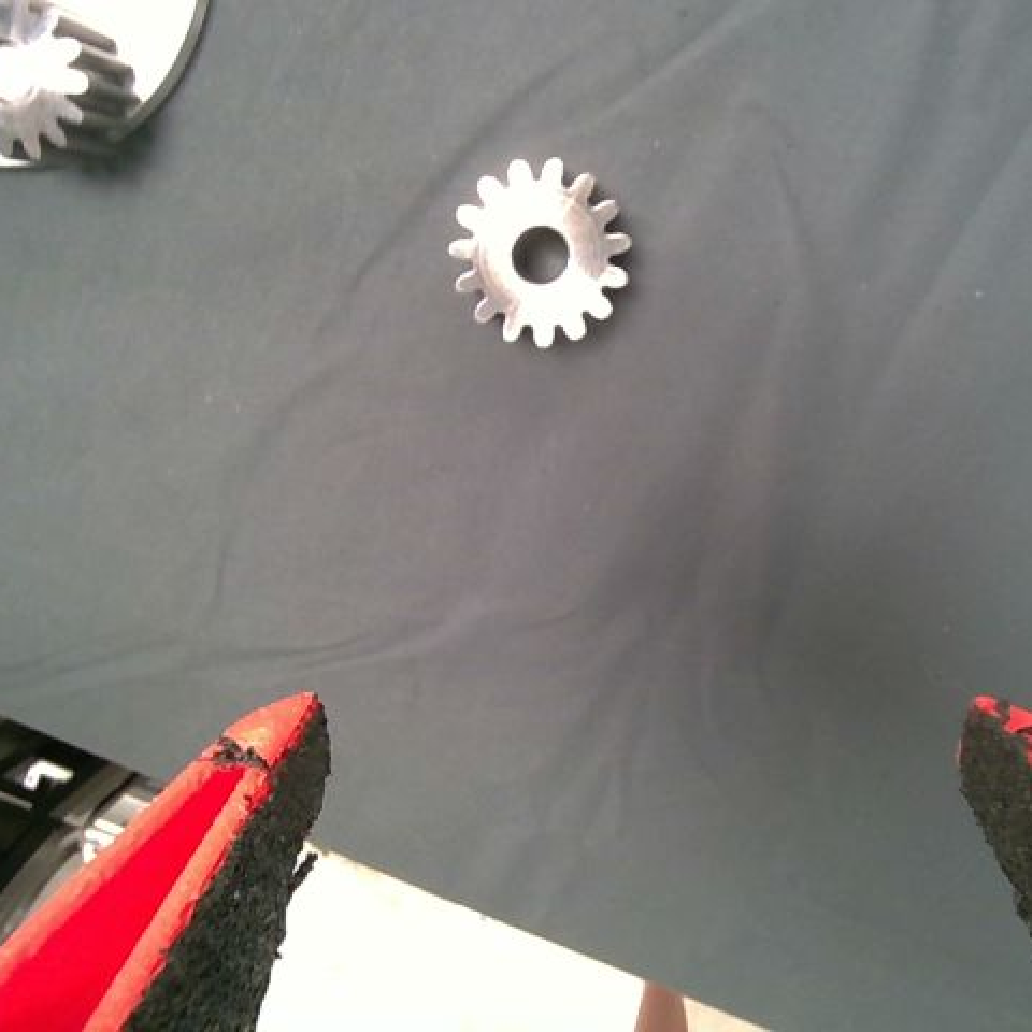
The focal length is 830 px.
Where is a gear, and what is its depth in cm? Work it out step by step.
Pixel: (517, 205)
Edges: (458, 209), (606, 288)
Span in the image = √((606 - 458)² + (288 - 209)²) = 168 px
Actual span ≈ 4.9 cm
Distance = focal length · actual span / span in the image = 830 · 4.9 / 168 = 24.2 cm
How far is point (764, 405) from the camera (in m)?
0.266
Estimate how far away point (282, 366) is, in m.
0.268
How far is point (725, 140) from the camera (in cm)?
24.1
